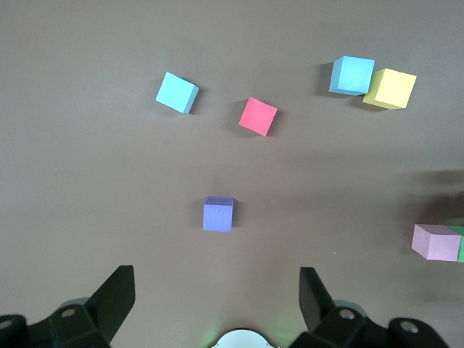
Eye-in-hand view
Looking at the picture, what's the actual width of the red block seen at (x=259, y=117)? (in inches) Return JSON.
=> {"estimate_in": 2.4}
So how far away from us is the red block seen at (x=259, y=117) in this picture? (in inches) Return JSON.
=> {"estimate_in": 21.7}
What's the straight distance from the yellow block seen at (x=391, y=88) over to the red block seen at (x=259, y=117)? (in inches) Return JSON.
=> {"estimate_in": 10.1}
